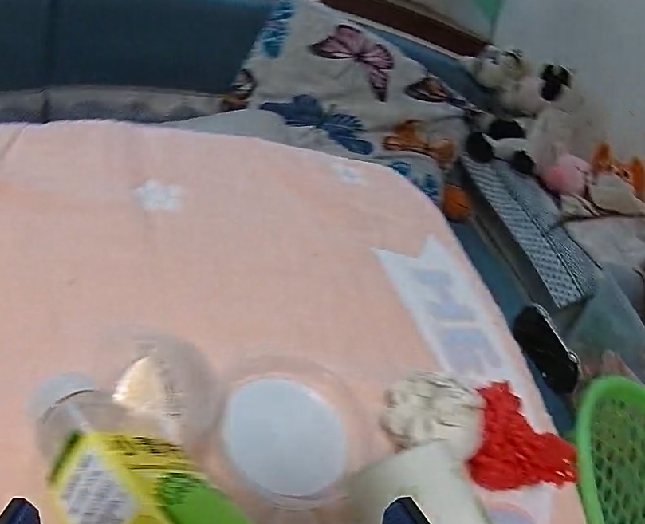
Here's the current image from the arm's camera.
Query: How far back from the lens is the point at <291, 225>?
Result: Depth: 41.1 cm.
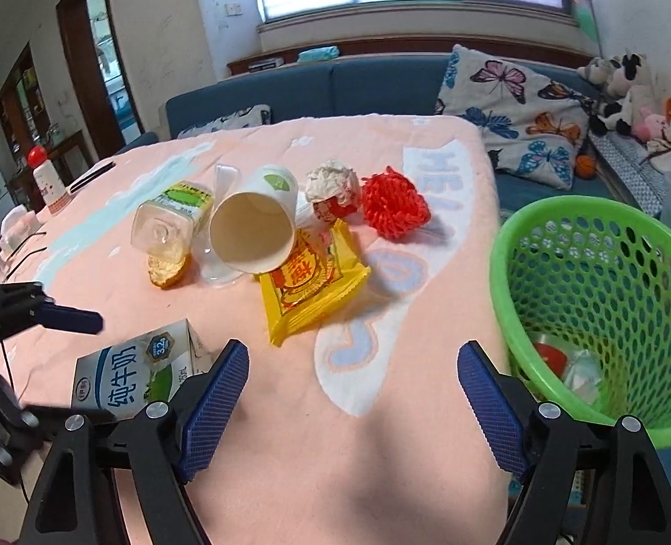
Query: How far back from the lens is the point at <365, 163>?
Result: Depth: 41.2 cm.
